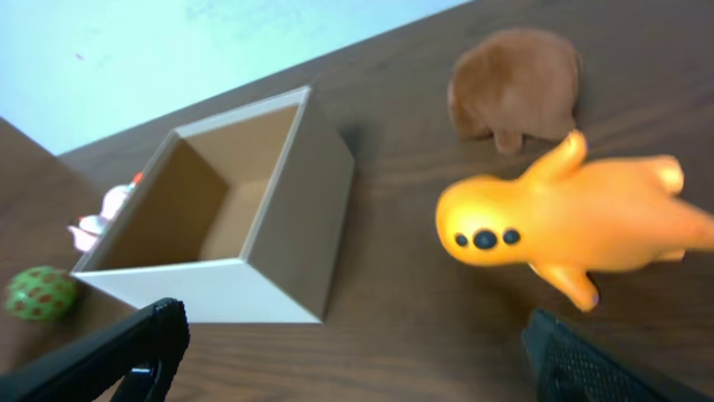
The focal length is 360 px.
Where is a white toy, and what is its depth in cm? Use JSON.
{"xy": [93, 223], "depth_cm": 47.2}
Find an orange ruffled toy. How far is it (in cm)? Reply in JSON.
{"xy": [581, 218], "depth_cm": 19.5}
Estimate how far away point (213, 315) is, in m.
0.31
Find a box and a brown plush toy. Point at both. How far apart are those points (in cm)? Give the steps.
Box: at (219, 240), depth ≈ 40.9 cm
Brown plush toy: at (514, 85), depth ≈ 27.6 cm
Gap in the image plane ≈ 30.7 cm
Depth gap = 40.9 − 27.6 = 13.3 cm
Distance = √(gap in the image plane² + depth gap²) = √(30.7² + 13.3²) = 33.5 cm
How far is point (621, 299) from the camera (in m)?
0.21
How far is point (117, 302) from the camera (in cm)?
41.9
